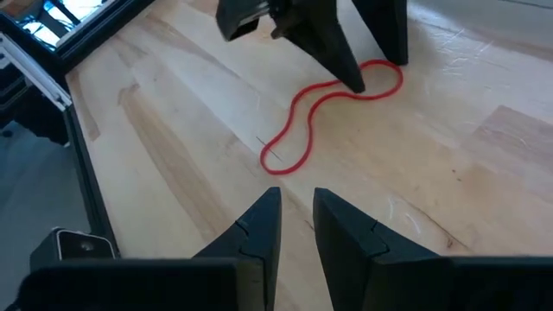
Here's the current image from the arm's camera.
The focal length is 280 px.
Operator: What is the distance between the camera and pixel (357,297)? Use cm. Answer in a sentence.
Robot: It's 6.8 cm away.
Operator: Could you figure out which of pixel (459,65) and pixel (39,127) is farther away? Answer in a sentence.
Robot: Pixel (39,127) is the farther one.
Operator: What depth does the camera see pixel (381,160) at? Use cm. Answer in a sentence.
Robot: It's about 19.0 cm away.
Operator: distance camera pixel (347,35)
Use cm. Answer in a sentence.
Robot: Its depth is about 26.5 cm.
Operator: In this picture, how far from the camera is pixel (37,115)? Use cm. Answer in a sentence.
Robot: That's 44.8 cm.
